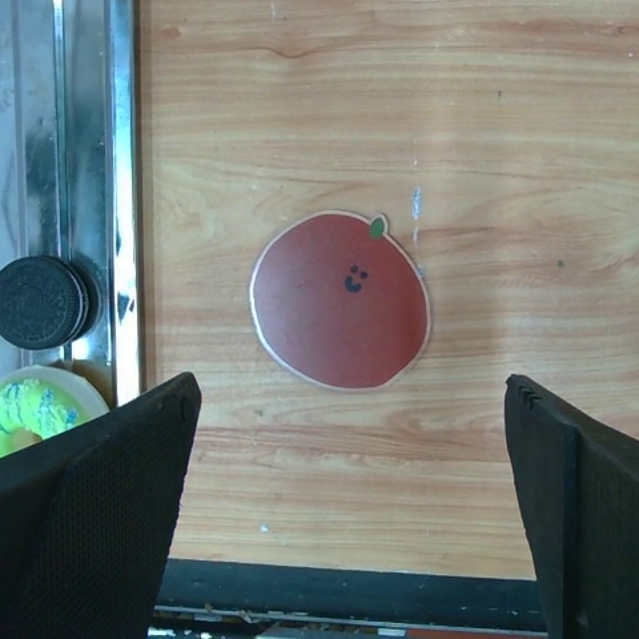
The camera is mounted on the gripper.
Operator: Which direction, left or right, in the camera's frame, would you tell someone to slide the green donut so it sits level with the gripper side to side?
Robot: right
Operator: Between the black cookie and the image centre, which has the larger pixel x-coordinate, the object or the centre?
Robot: the centre
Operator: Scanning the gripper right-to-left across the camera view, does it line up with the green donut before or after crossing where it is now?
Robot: after
